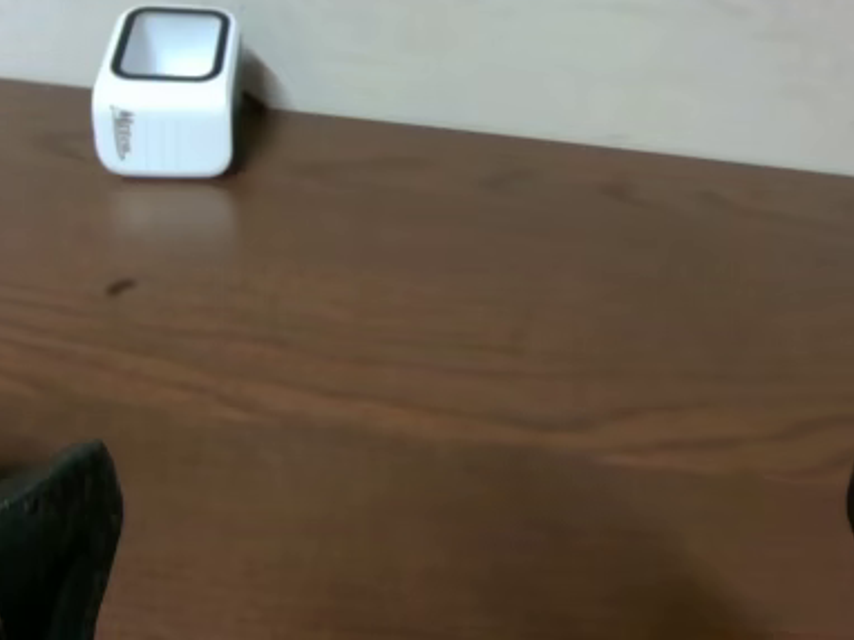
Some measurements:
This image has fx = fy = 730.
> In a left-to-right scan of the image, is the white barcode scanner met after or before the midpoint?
before
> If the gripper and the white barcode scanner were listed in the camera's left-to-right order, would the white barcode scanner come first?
yes
